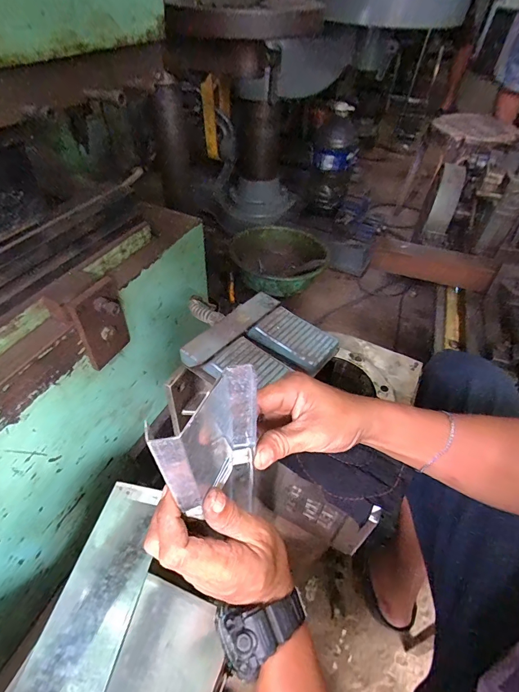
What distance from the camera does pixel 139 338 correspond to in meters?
0.654

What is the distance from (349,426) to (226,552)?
0.143m

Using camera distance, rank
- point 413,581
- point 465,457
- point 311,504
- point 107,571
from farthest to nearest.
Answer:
point 413,581 → point 107,571 → point 311,504 → point 465,457

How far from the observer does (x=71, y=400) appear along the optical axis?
0.542 meters

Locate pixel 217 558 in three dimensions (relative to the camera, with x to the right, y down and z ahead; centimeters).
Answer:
(-3.0, 15.3, 26.2)

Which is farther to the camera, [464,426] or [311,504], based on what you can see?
[311,504]

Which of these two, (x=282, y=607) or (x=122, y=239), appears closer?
(x=282, y=607)

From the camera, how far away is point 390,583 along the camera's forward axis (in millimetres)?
654

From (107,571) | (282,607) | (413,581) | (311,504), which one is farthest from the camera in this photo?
(413,581)

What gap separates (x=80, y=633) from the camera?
48.6cm

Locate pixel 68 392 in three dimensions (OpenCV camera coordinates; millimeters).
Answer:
(-277, 68, 531)

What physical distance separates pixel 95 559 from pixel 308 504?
339mm

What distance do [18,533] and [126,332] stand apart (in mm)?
331

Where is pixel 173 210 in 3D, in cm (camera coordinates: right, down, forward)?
(-16.2, -25.5, 68.5)

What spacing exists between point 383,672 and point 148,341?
2.392 ft

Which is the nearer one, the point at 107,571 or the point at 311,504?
the point at 311,504

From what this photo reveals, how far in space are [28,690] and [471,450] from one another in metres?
0.580

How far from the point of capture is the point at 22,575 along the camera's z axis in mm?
573

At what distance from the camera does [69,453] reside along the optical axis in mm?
579

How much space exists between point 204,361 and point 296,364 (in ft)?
0.407

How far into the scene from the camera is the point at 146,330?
0.664 meters

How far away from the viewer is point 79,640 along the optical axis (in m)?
0.482

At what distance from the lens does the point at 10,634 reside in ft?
1.979
